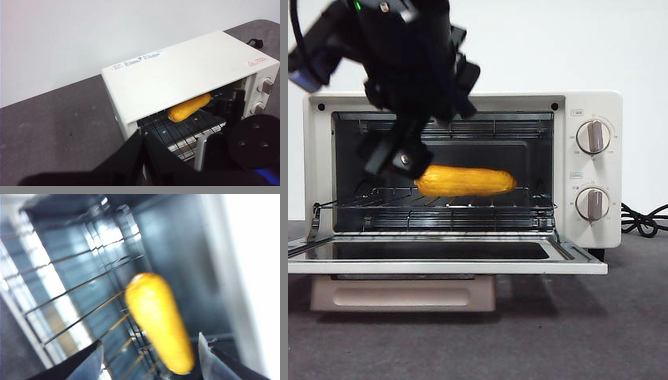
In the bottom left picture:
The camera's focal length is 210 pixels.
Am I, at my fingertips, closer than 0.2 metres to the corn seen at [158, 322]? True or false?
true

